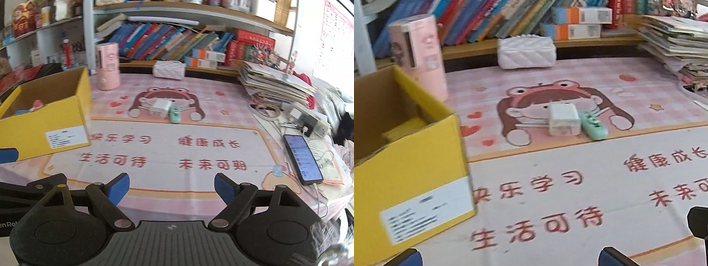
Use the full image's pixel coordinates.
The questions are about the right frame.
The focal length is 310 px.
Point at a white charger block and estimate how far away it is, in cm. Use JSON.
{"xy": [563, 119], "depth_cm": 41.0}
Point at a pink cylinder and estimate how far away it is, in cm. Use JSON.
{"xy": [417, 55], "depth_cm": 45.8}
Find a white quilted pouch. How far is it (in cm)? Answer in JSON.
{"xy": [527, 51], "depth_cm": 60.6}
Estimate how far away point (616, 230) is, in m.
0.29
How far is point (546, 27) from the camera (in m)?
0.68
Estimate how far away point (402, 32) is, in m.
0.43
